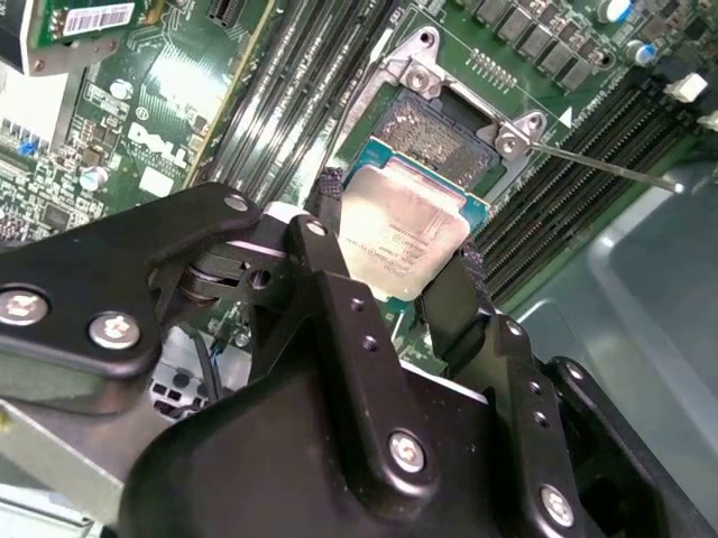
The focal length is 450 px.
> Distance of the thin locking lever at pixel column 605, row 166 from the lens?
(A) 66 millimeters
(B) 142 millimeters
(B)
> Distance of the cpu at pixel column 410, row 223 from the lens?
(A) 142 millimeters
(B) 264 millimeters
(A)
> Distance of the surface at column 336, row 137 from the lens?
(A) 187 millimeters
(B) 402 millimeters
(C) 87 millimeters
(A)
